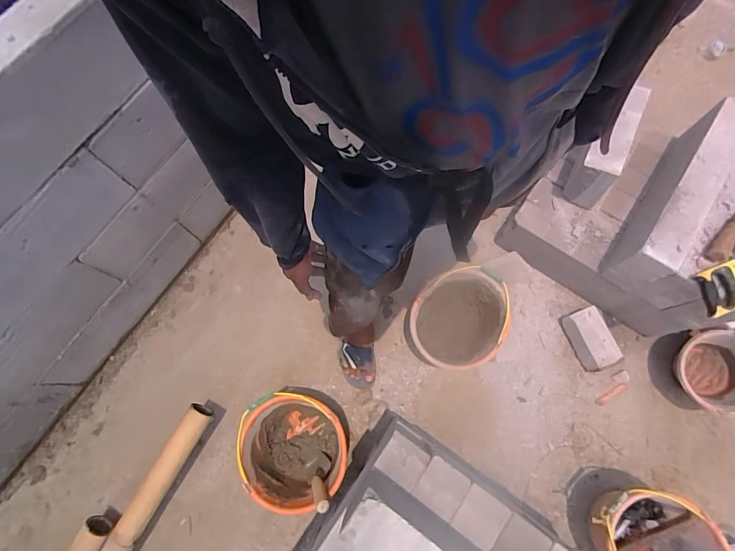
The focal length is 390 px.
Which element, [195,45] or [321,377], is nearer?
[195,45]

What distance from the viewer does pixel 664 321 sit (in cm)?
119.6

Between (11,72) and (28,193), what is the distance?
0.768 feet

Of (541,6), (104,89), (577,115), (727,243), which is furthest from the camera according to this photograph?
(727,243)

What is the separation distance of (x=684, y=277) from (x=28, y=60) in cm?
148.4

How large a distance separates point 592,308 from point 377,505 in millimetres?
991

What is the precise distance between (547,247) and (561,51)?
1094 millimetres

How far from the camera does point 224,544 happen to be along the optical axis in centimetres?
118.7

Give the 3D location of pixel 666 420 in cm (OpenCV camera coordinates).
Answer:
(97.8, 47.4, 125.5)

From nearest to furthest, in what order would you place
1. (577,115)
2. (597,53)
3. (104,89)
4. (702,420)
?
1. (597,53)
2. (577,115)
3. (104,89)
4. (702,420)

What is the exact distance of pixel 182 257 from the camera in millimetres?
1388

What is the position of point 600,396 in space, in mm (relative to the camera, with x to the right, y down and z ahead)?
(773, 402, 1275)

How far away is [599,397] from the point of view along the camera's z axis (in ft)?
4.18

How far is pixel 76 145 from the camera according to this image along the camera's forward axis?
839 millimetres

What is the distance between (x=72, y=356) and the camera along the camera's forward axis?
46.31 inches

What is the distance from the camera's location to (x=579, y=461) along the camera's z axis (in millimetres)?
1239

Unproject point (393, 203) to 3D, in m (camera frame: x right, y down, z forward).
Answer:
(0.036, -0.101, 0.547)

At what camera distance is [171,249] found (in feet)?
4.28

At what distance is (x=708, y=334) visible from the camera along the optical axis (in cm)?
120.2

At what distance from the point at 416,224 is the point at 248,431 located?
840 mm

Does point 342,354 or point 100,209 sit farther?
point 342,354

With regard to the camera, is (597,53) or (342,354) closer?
(597,53)

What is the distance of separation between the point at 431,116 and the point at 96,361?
139.4 cm
